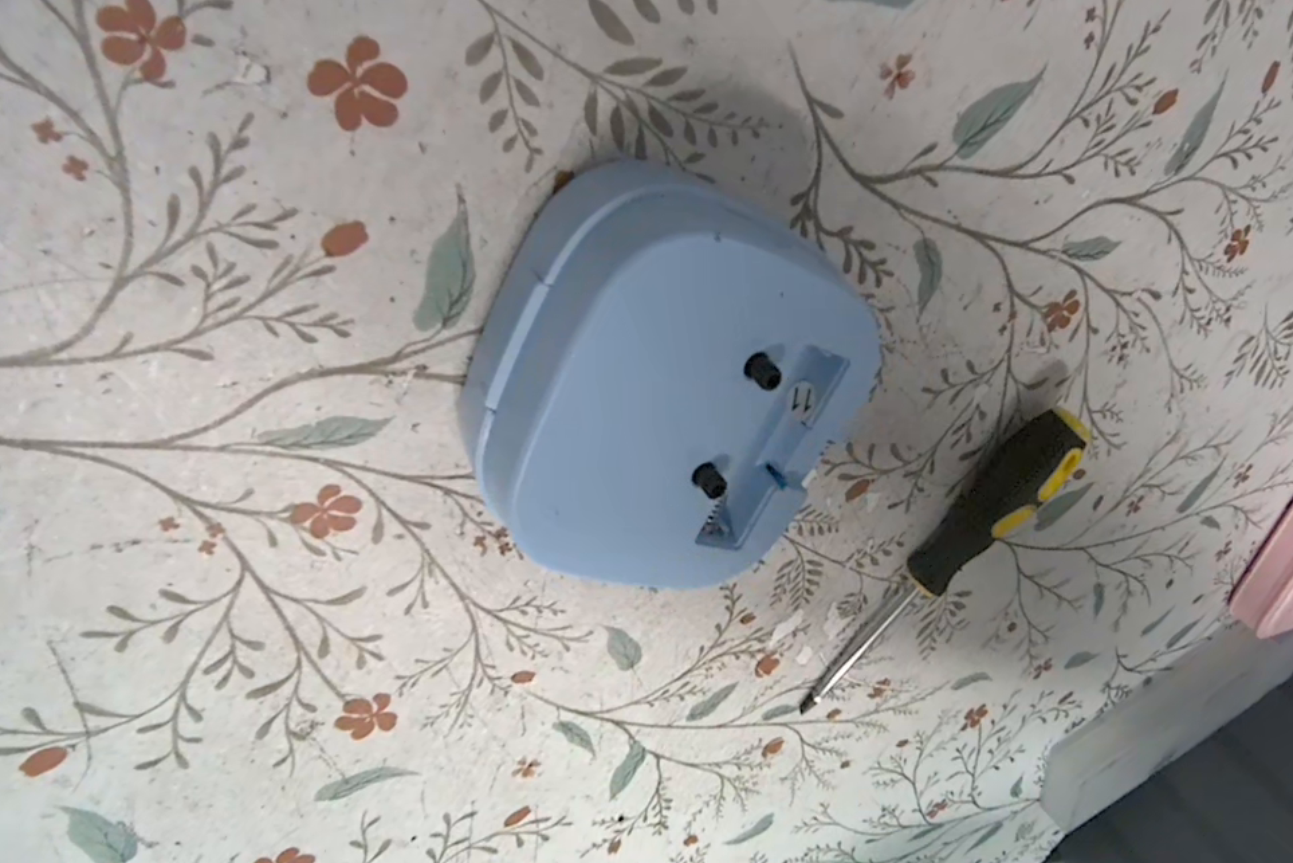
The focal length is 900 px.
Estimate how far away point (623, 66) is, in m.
0.195
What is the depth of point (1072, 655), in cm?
48.9
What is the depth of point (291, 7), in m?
0.160
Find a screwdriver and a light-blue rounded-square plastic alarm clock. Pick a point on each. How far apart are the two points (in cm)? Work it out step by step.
Screwdriver: at (1034, 462), depth: about 32.7 cm
Light-blue rounded-square plastic alarm clock: at (676, 356), depth: about 19.6 cm
Offset across the image: about 12.7 cm
Depth offset = 32.7 - 19.6 = 13.1 cm
Distance = sqrt(offset across the image^2 + depth offset^2) = sqrt(12.7^2 + 13.1^2) = 18.2 cm
